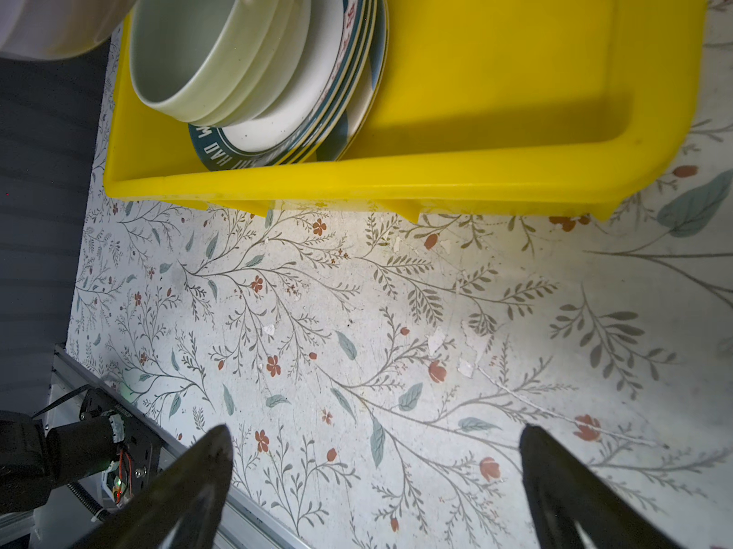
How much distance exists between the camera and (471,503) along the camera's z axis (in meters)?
0.181

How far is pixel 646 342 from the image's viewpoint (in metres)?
0.142

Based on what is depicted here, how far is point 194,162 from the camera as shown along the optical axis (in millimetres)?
312

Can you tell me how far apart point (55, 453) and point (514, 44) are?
56.9 cm

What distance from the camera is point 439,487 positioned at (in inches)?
7.55

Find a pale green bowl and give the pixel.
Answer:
[193,57]

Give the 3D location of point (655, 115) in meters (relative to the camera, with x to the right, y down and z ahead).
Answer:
(0.072, -0.037, 0.073)

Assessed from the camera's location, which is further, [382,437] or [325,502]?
[325,502]

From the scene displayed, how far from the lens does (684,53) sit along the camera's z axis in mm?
71

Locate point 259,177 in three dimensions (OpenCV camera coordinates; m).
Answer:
(-0.053, -0.045, 0.154)

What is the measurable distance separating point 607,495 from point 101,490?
613mm

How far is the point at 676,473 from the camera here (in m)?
0.133

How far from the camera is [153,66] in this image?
0.241 m

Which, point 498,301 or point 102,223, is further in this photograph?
point 102,223

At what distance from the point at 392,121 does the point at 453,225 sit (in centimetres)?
8.6

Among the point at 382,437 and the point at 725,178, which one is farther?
the point at 382,437

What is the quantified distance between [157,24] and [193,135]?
0.250 ft

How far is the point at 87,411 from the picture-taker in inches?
18.02
